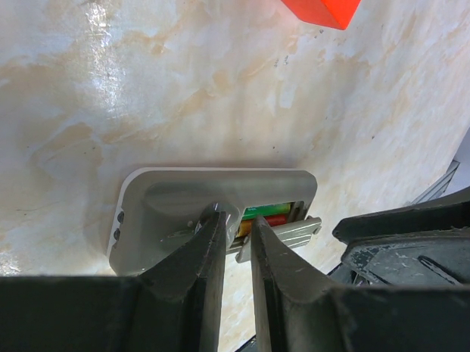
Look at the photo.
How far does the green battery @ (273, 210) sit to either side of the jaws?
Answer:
Right by 2.1cm
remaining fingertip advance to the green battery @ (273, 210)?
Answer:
2.4cm
